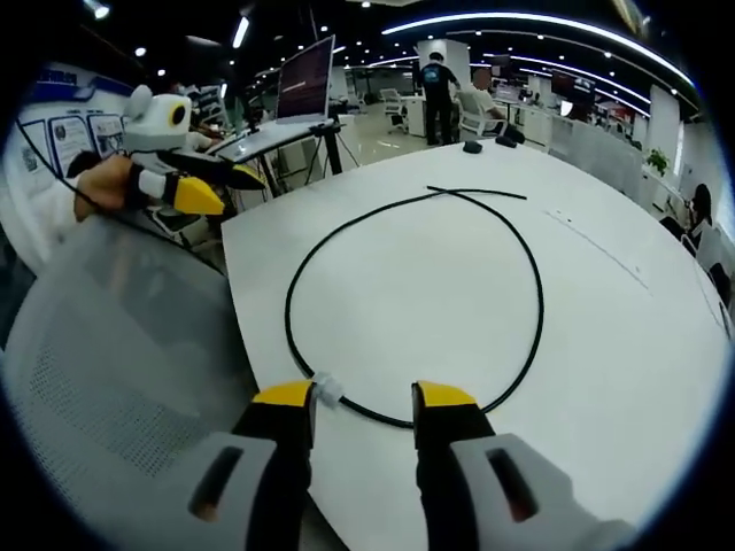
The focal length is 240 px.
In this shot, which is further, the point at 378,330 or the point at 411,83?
the point at 411,83

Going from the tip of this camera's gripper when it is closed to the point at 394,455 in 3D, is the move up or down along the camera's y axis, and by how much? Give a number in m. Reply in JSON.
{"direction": "down", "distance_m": 0.086}

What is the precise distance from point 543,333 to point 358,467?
23.8cm

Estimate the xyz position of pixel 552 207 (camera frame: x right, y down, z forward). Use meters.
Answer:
(0.418, -0.161, 0.412)

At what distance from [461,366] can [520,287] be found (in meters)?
0.14

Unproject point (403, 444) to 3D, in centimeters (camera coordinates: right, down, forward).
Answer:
(3.1, 14.0, 16.9)

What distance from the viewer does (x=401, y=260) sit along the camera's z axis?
334 millimetres

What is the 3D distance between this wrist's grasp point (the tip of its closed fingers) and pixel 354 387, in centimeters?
9.8

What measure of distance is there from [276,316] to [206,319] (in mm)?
98

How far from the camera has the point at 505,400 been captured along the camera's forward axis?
0.18 meters

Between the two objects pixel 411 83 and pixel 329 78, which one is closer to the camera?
pixel 329 78

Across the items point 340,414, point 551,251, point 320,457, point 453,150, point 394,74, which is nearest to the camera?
point 320,457

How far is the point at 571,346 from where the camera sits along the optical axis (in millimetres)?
199

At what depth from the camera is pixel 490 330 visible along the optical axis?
238 millimetres

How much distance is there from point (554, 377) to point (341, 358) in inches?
8.98

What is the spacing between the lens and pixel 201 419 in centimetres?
15.9

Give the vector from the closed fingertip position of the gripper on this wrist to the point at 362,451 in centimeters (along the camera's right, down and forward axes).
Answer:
(-0.8, 8.5, 4.2)

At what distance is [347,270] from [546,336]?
270 mm

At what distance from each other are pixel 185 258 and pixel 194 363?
0.17 m

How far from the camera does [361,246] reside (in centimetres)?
36.8

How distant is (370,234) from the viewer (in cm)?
38.7

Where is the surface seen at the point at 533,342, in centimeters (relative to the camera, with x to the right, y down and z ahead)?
(18.3, 7.1, 21.5)

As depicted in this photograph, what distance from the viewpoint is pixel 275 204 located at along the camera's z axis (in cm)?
52.8

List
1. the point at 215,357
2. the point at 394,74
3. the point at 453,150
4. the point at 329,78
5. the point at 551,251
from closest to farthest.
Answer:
the point at 215,357, the point at 551,251, the point at 329,78, the point at 453,150, the point at 394,74

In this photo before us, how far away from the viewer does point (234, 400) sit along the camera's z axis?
0.21 m

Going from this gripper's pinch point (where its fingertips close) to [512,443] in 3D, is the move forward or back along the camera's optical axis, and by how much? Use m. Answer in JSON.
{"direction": "back", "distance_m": 0.073}

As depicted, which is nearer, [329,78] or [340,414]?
[340,414]
